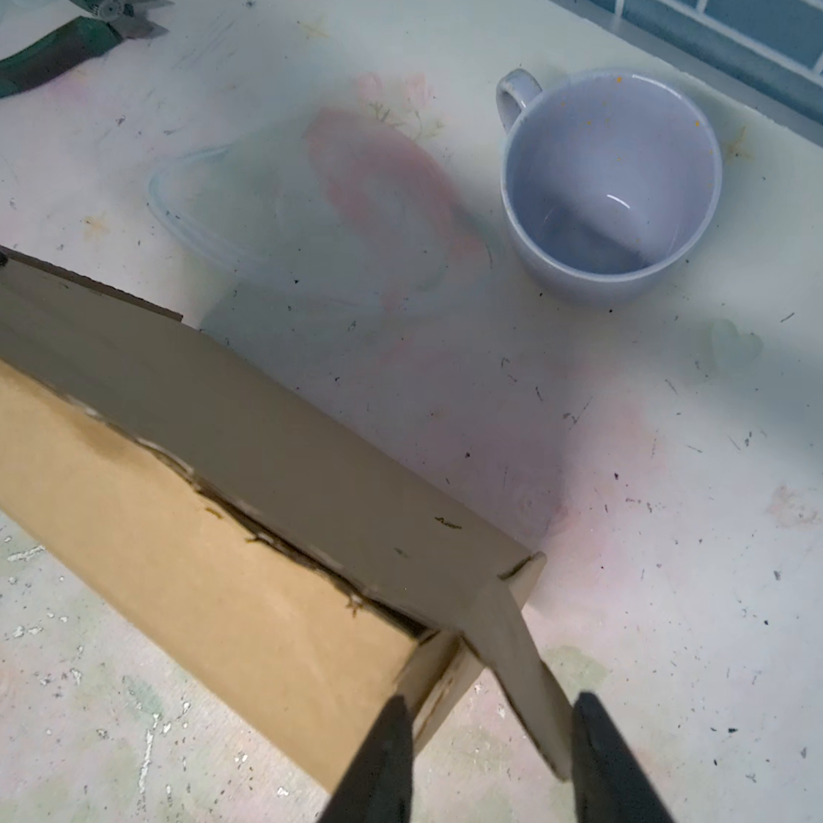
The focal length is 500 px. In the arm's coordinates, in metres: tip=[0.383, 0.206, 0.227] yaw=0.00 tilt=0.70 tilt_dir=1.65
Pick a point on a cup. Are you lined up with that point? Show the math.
Cup: at (613, 156)
Spot straight below the gripper: (504, 607)
Error right in the image ≈ 0.071 m
Error up in the image ≈ 0.263 m
Image right, in the arm's axes = (cos(yaw), sin(yaw)) = (cos(0.00), sin(0.00)) = (1.000, 0.000)
Image up, in the arm's axes = (-sin(yaw), cos(yaw)) = (0.000, 1.000)
Move = error right × image right + error up × image up = 0.071 × (1.000, 0.000) + 0.263 × (0.000, 1.000) = (0.071, 0.263) m
Target = tip + move = (0.383, 0.206) + (0.071, 0.263) = (0.454, 0.469) m
Length of the move = √(0.071² + 0.263²) = 0.272 m
Lined up (within 0.02 m)? 0.272 ≥ 0.02, so no
